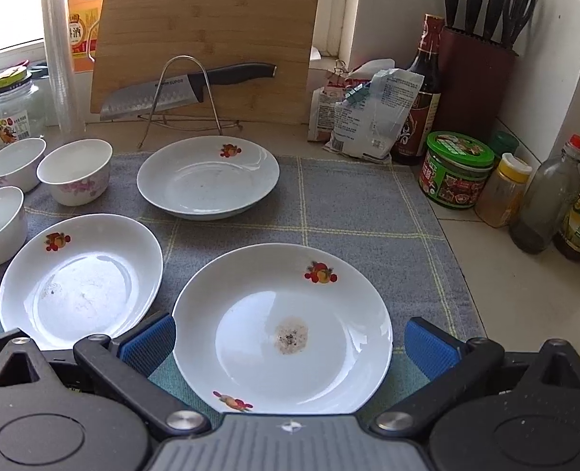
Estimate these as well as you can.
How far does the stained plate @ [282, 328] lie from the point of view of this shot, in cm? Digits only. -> 30.7
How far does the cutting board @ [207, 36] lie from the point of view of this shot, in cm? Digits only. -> 45.7
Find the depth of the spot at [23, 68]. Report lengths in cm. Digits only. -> 45.6
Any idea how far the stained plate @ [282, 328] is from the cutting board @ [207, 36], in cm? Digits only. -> 42.0
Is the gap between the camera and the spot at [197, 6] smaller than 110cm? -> yes
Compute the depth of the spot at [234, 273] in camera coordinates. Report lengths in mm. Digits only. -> 328
